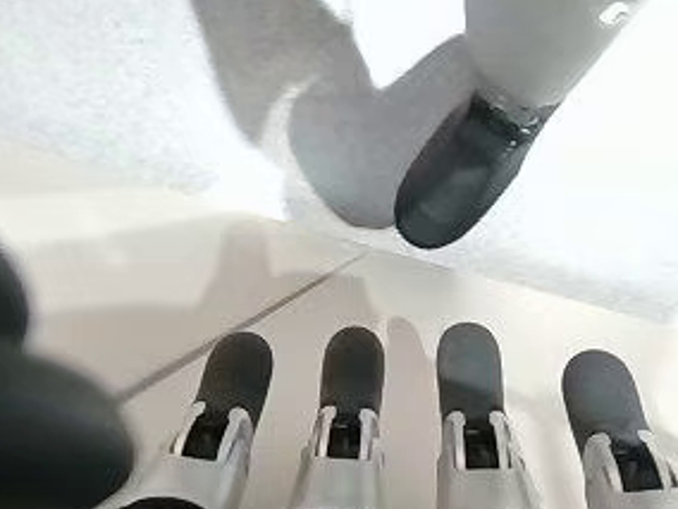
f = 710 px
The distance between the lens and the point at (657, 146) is 50.7 centimeters.
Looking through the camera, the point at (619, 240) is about 51.5 centimeters away.
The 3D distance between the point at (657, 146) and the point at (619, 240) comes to 6.7 centimeters.
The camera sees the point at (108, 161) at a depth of 56.5 centimeters.
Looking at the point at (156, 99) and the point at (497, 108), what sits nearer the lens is the point at (497, 108).
